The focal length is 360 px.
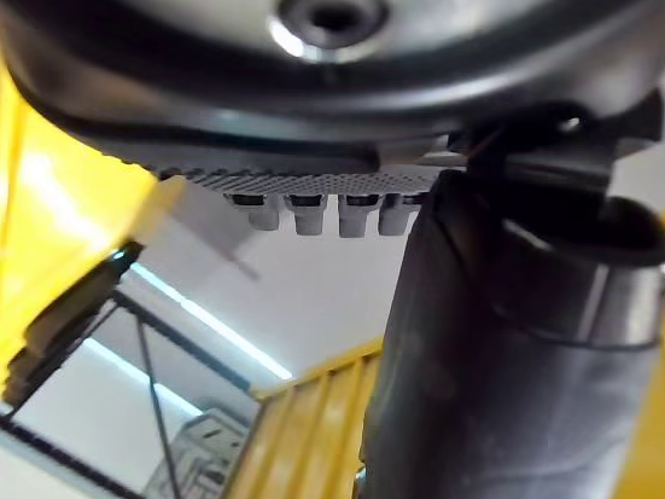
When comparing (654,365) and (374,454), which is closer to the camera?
(654,365)

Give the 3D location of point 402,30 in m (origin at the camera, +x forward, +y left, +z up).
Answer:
(0.042, -0.008, 0.025)

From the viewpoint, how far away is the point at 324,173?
6.8 centimetres

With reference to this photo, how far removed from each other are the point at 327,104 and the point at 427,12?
0.015 metres

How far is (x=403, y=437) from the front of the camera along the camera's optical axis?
0.064 meters

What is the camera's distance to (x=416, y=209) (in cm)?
11.3

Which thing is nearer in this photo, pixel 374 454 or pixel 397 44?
pixel 397 44

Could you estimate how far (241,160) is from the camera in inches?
2.39

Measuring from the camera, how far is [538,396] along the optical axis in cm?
4.8

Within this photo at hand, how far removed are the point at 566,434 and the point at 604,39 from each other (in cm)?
5.1

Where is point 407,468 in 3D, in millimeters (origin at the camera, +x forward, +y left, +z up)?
(64, -13, -39)

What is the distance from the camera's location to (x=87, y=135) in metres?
0.056

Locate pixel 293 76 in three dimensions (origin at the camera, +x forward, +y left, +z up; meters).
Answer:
(0.046, 0.005, 0.022)

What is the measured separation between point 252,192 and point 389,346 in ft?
0.157

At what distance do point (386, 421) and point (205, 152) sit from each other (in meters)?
0.059

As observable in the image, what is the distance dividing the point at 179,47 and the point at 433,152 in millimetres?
39

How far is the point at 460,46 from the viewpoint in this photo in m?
0.042

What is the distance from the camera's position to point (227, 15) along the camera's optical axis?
0.041 meters

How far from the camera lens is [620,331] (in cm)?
4.5

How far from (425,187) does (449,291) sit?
1.58 inches

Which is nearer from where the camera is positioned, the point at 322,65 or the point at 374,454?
the point at 322,65
